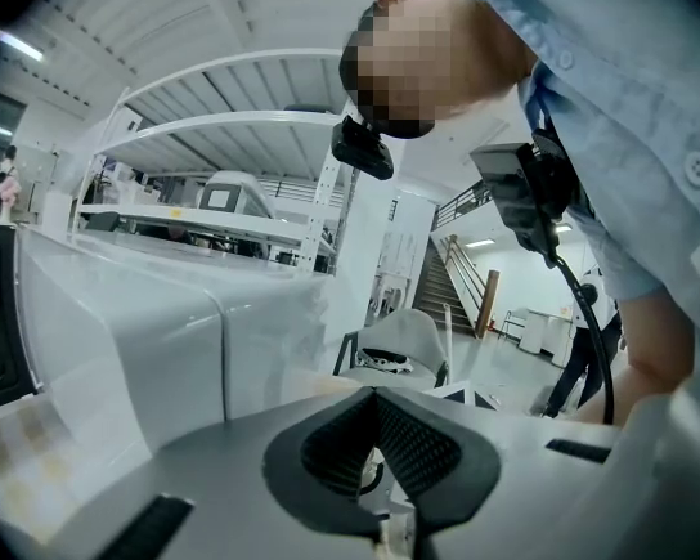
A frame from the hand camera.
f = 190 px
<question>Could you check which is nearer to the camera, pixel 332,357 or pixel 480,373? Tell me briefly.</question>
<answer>Looks like pixel 332,357.</answer>
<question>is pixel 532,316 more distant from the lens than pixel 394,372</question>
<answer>Yes.</answer>
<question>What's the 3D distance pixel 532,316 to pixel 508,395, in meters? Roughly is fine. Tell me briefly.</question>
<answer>About 2.4 m, straight-line.</answer>
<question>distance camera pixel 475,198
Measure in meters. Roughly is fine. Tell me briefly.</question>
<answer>4.2 m, roughly.</answer>
